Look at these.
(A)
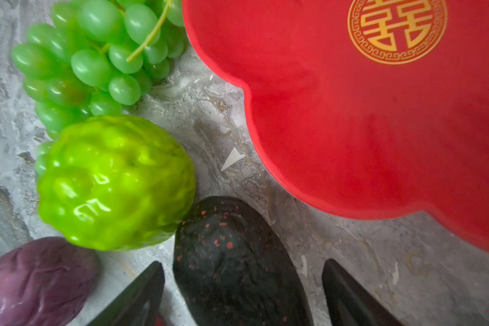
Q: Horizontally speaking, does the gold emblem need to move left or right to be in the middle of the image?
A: left
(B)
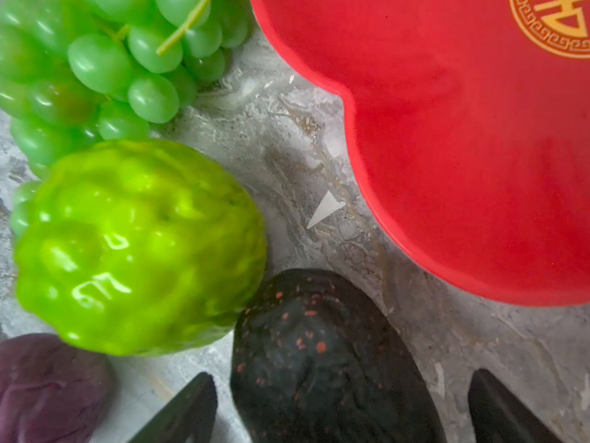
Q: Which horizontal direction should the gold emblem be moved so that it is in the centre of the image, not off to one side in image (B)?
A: left
